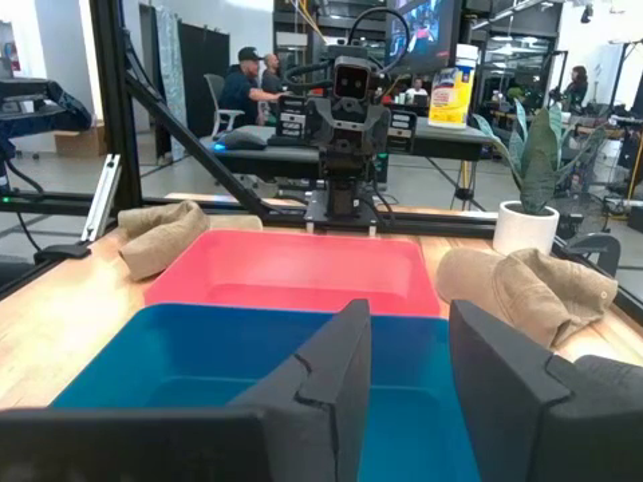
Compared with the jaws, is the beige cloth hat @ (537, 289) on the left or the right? right
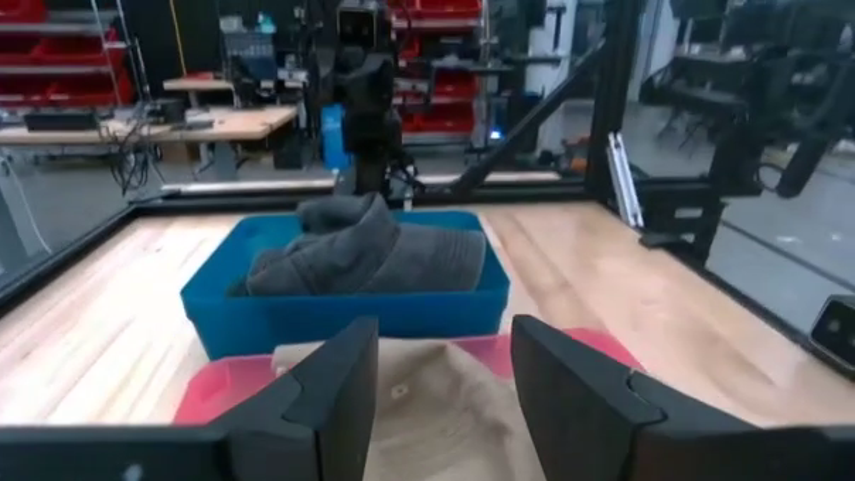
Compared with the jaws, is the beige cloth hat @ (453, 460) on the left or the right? right
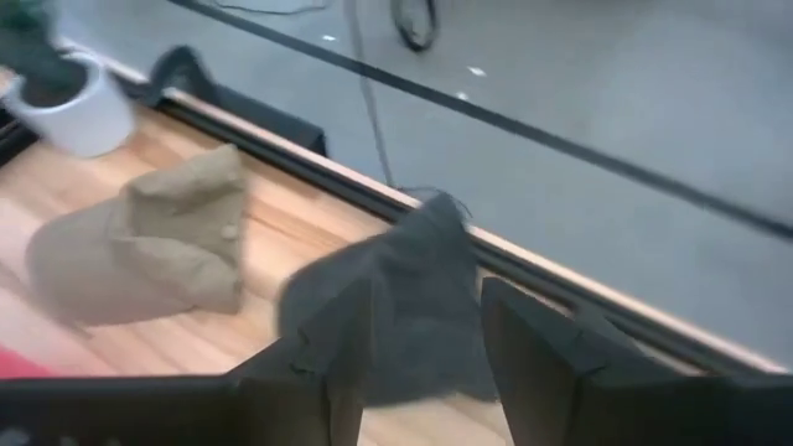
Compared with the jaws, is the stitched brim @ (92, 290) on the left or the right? left
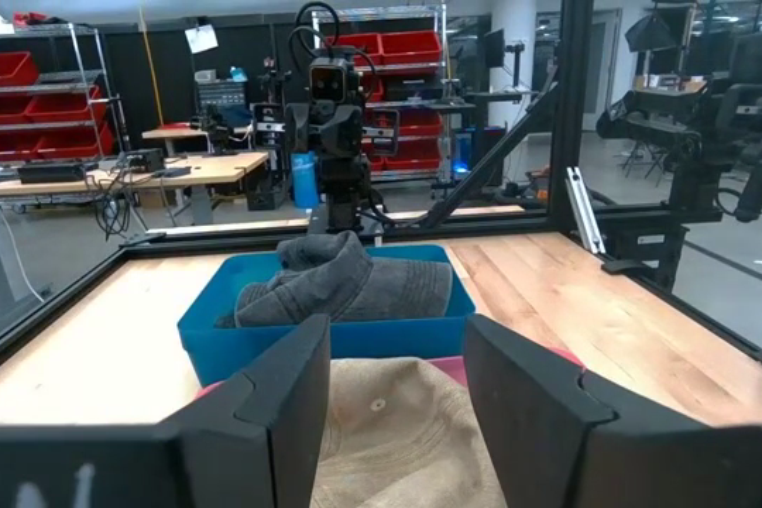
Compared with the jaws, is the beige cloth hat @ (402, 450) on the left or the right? right
